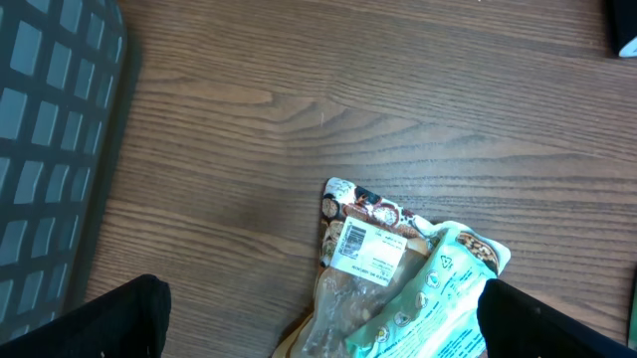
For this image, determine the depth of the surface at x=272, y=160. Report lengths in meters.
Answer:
That's 0.28 meters.
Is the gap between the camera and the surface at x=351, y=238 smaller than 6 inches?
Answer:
No
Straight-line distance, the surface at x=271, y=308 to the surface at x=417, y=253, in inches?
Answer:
My estimate is 5 inches.
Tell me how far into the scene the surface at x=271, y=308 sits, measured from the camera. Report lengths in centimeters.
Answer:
Depth: 27 centimeters.
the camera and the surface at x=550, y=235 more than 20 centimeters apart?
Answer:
Yes
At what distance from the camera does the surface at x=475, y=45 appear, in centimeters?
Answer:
Roughly 28 centimeters.
